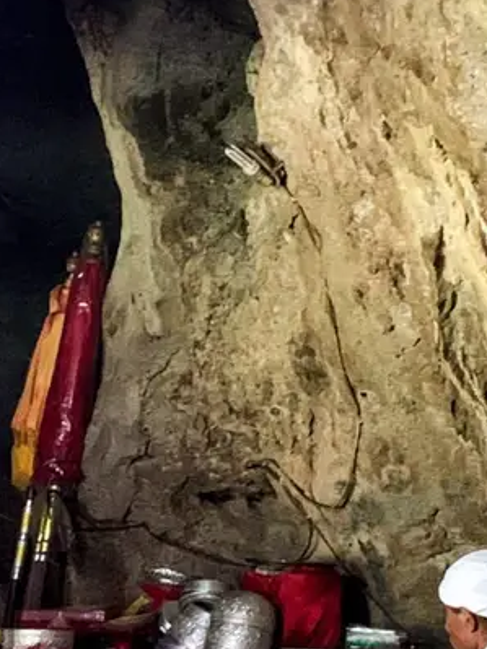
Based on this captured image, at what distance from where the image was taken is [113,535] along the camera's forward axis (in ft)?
25.2

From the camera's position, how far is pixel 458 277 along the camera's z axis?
631cm

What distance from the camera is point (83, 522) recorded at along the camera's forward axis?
7.71m

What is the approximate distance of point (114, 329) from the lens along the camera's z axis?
7.95 m

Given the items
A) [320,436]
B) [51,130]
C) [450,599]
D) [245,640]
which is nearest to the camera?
[450,599]

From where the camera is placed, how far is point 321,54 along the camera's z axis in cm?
625

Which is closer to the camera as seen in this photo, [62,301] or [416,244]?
[416,244]

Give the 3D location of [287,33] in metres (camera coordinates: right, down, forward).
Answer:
(0.18, -1.20, 6.35)

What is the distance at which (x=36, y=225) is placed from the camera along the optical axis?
34.4 ft

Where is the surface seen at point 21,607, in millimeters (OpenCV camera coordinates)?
(-1099, 1403, 7388)

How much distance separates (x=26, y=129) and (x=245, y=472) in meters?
3.67

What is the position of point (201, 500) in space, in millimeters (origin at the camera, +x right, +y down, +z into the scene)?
(-215, 893, 7621)

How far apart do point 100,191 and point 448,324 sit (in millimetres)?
4231

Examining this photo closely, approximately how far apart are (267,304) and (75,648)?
2.04 metres

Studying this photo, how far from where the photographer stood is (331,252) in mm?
6848

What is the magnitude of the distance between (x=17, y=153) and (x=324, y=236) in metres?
4.01

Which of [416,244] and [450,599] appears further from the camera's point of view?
[416,244]

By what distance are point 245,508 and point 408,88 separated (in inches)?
102

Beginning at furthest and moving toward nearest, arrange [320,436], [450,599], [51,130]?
[51,130] → [320,436] → [450,599]

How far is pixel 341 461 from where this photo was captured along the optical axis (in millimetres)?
7143

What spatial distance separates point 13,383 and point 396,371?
4.15 m

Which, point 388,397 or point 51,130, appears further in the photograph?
point 51,130

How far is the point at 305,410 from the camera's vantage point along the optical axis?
287 inches
